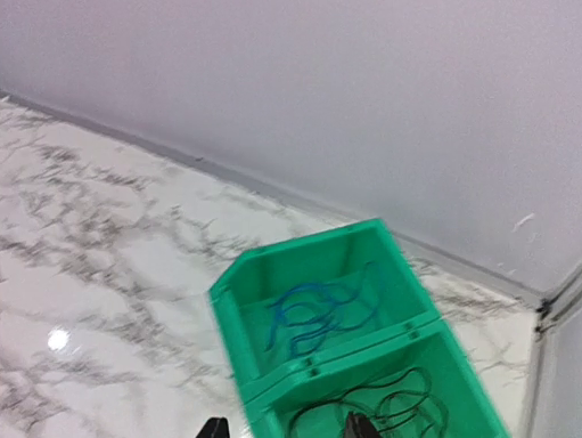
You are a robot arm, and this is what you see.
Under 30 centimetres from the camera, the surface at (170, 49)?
no
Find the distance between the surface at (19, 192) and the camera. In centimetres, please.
49.1
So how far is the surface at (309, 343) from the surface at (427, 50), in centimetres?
29.9
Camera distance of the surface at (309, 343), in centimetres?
37.1
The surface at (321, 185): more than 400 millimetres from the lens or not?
yes
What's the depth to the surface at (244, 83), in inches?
17.4
